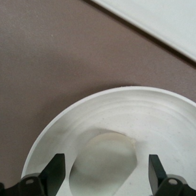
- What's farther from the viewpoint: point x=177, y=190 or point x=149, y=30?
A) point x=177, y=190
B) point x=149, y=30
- B) point x=149, y=30
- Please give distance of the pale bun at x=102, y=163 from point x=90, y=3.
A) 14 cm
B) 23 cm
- A) 14 cm
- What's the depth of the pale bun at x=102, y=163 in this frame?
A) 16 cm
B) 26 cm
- A) 16 cm
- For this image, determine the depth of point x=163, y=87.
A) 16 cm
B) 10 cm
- A) 16 cm
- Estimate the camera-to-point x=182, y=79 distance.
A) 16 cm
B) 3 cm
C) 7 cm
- A) 16 cm
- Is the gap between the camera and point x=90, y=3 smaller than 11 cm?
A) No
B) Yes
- A) No
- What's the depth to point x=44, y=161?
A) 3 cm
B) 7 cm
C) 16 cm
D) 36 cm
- C) 16 cm
